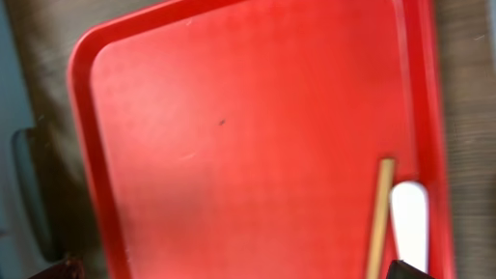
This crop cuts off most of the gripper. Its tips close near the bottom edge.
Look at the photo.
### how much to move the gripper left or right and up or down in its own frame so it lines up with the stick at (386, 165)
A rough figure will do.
11 cm right and 3 cm down.

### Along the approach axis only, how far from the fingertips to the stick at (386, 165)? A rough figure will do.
13 cm.

